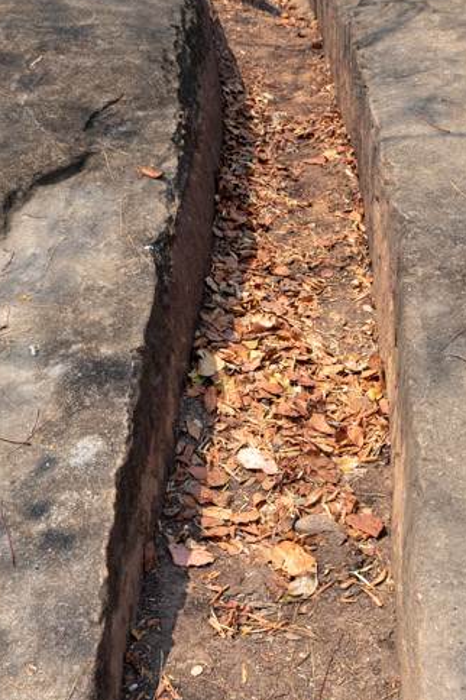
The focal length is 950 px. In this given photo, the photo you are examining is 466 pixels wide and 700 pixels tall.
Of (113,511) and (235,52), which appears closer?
(113,511)

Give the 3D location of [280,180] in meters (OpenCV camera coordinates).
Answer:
(0.24, -0.88, 4.88)

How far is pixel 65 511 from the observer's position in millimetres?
2519

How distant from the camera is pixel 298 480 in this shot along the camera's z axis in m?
3.17

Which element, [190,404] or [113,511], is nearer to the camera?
[113,511]

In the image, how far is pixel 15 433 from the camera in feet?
8.94

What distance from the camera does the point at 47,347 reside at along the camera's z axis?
3014 mm

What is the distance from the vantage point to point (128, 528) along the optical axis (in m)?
2.63

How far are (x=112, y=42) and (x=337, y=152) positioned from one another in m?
1.32

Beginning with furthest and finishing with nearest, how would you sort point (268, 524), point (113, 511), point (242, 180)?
point (242, 180)
point (268, 524)
point (113, 511)

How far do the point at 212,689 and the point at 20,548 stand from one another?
24.8 inches

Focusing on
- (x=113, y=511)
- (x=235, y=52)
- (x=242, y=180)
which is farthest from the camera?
(x=235, y=52)

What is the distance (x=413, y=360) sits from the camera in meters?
2.88

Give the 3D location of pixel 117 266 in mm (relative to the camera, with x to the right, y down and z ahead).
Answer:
(-403, -292, 3327)

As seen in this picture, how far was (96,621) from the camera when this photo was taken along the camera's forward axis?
230 centimetres

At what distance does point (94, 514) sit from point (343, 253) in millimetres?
2171

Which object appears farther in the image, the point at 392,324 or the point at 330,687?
the point at 392,324

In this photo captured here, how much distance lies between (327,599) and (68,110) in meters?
2.45

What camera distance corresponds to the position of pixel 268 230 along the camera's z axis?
14.6 ft

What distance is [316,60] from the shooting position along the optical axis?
6103 millimetres

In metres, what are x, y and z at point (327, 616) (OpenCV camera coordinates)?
(0.27, 0.76, 2.74)

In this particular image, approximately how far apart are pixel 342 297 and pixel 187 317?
77cm

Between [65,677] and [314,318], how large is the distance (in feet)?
6.75
